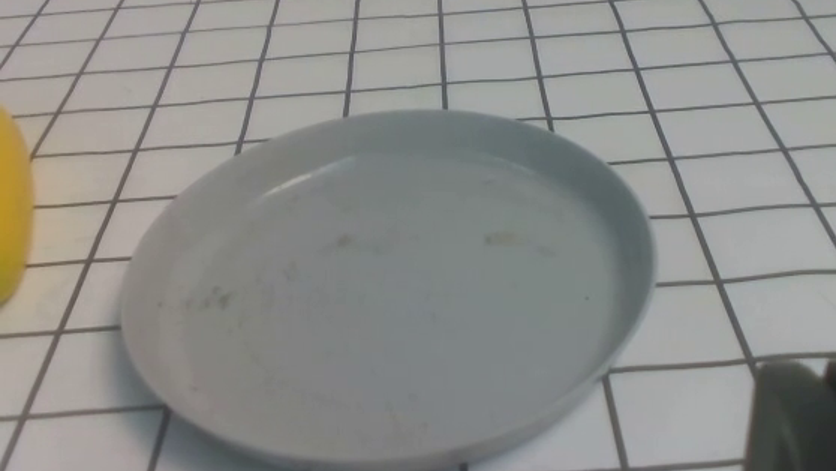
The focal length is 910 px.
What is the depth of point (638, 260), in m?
0.328
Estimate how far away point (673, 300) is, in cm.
32.5
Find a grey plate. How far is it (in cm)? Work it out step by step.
Position in the image: (390, 281)
Endpoints: (120, 317), (653, 272)
Span in pixels = √((653 - 120)² + (317 - 272)²) = 535 px
Physical span ≈ 18.5 cm
Distance from the camera = focal length · physical span / span in pixels = 910 · 18.5 / 535 = 31.5 cm
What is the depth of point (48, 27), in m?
0.526
